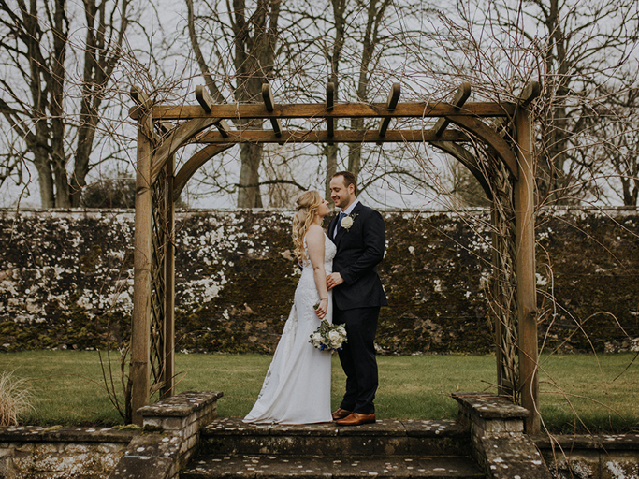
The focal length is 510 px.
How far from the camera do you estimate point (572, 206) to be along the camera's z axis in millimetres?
8986

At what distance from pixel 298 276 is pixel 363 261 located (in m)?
4.60

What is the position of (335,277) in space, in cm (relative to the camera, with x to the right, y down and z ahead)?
(14, 32, 433)

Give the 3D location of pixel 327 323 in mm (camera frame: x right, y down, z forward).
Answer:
(71, 703, 4250)

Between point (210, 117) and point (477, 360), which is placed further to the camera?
point (477, 360)

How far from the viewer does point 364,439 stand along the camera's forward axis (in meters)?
3.98

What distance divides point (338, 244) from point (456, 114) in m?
1.48

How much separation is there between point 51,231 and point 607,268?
32.2 feet

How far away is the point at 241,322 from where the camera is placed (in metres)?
8.83

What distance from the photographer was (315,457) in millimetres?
3889

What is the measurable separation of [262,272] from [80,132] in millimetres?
6491

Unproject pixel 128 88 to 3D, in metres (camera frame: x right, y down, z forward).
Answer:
(-1.62, -1.28, 4.30)

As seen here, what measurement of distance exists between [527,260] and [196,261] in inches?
249

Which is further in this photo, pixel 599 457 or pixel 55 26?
pixel 55 26

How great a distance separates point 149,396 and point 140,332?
53cm

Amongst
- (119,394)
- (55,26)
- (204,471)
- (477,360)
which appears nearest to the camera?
(204,471)

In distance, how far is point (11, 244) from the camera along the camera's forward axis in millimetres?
8934

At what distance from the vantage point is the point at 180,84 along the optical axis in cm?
416

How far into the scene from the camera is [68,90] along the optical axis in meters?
4.13

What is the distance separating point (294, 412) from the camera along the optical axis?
4162 mm

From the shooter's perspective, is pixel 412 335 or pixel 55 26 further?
pixel 55 26

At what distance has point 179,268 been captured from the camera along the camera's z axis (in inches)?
354

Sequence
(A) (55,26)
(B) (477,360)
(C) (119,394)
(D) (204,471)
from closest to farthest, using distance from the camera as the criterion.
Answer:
1. (D) (204,471)
2. (C) (119,394)
3. (B) (477,360)
4. (A) (55,26)
